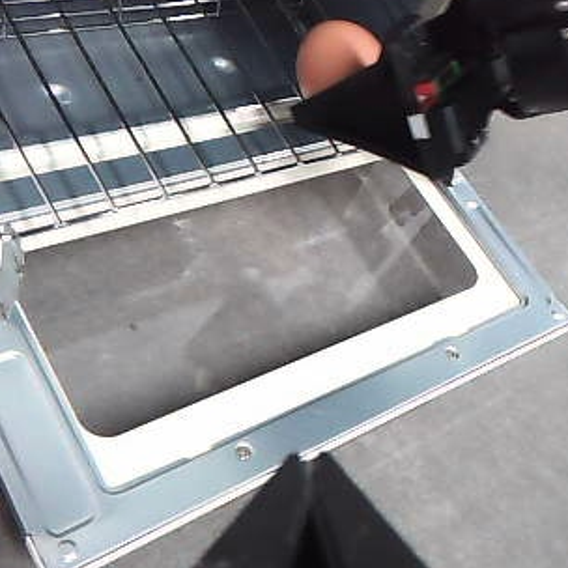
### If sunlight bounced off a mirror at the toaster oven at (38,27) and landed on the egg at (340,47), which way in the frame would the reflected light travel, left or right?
right

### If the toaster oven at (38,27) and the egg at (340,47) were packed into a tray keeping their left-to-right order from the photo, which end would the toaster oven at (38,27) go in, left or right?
left

